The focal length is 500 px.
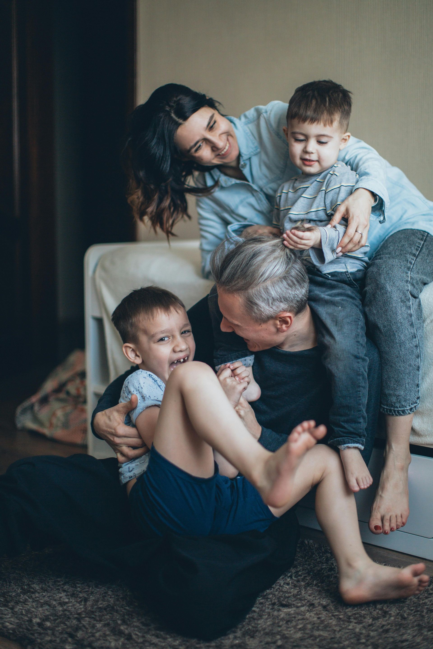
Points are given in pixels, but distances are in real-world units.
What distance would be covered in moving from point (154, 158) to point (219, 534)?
92 cm

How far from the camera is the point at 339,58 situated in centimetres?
193

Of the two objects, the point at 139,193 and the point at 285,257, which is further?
the point at 139,193

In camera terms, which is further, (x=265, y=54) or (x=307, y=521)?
(x=265, y=54)

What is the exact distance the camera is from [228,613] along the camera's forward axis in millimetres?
857

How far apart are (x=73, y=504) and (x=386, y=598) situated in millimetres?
641

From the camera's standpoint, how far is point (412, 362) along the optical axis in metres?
1.01

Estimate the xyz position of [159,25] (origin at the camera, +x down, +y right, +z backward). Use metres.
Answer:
(-1.42, -0.27, -2.39)

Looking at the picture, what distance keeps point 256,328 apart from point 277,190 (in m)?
0.52

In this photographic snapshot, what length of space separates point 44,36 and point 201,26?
103 cm

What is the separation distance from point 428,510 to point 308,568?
289 millimetres

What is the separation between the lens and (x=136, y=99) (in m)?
2.51

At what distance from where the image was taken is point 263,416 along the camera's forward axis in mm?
1139

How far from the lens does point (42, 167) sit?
113 inches

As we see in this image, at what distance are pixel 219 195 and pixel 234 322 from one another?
62 cm

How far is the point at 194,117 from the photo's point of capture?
127cm

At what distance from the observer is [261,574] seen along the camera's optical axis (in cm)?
93

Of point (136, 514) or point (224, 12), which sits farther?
point (224, 12)

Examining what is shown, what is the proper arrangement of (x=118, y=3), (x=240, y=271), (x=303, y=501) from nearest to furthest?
(x=240, y=271) → (x=303, y=501) → (x=118, y=3)

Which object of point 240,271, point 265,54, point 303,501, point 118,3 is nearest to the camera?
point 240,271

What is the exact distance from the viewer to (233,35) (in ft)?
7.13

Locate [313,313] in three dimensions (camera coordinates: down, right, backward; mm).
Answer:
(-24, 208, -1075)

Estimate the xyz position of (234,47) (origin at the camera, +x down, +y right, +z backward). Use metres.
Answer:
(-1.20, 0.08, -2.18)
